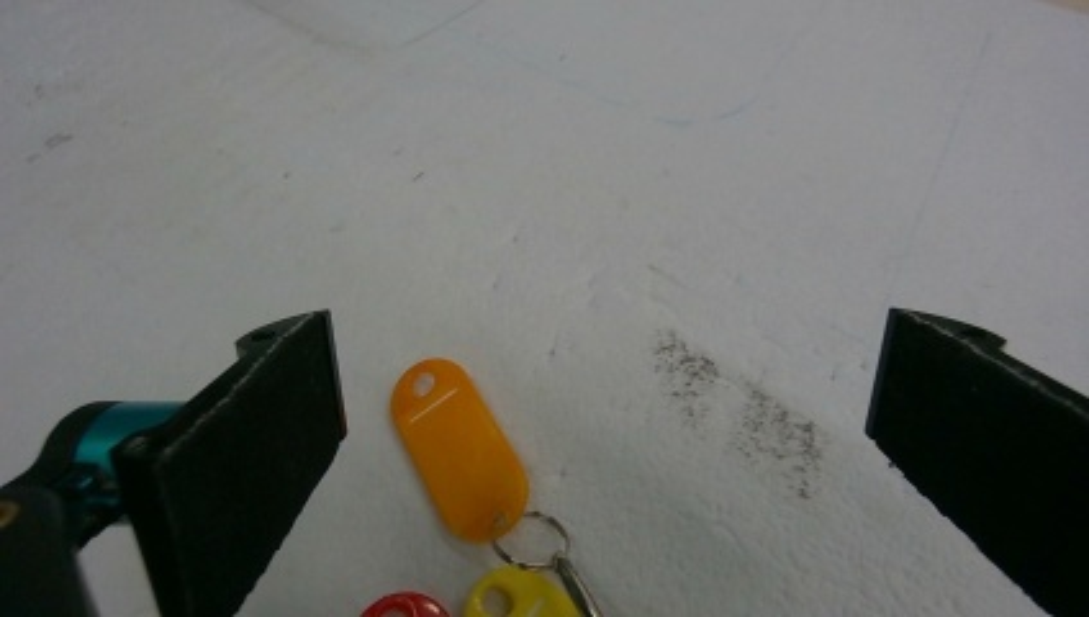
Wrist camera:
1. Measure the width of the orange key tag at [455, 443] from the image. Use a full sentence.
From the image, the width of the orange key tag at [455, 443] is estimated at 22 millimeters.
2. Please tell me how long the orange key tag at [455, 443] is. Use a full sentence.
In the real world, the longest dimension of the orange key tag at [455, 443] is about 48 millimeters.
